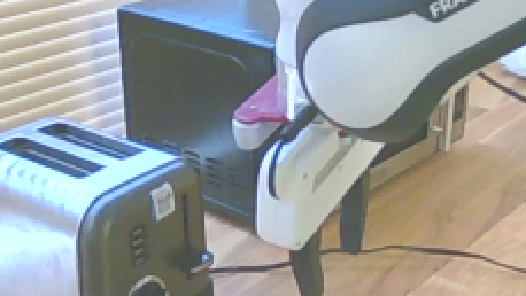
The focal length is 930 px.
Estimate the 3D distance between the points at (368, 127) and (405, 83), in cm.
3.9
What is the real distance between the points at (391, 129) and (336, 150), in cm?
17.1
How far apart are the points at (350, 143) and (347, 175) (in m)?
0.027
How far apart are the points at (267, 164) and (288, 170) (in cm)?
1.9
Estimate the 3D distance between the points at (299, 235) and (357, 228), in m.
0.145
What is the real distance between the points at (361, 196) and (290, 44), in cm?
19.1
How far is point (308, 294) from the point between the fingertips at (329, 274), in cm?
4.0
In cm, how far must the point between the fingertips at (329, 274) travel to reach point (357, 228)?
4.8
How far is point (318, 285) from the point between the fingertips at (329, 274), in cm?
4.9
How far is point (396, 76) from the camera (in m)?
0.532
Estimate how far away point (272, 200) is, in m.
0.684
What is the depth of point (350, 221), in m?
0.833
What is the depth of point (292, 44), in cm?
67.4
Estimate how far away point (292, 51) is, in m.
0.676
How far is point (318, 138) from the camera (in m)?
0.694
